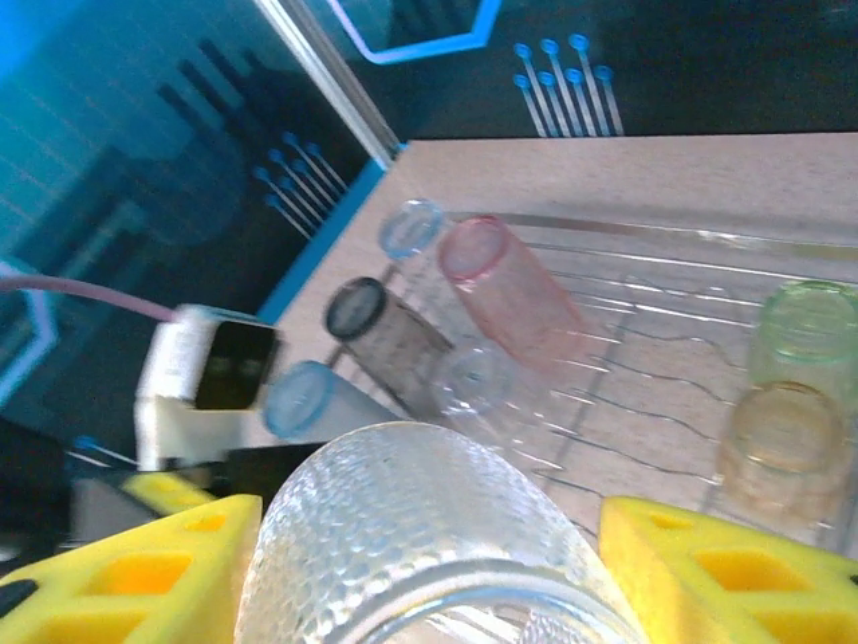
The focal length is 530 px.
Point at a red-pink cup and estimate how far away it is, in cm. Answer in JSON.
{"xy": [508, 287], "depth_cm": 38.3}
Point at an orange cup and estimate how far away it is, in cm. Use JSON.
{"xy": [784, 450], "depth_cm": 27.8}
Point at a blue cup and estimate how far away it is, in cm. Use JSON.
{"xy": [310, 397], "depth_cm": 39.9}
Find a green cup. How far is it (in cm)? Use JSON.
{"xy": [807, 329], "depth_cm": 30.4}
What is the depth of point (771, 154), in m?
0.51
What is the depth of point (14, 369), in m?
0.62
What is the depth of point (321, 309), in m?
0.74
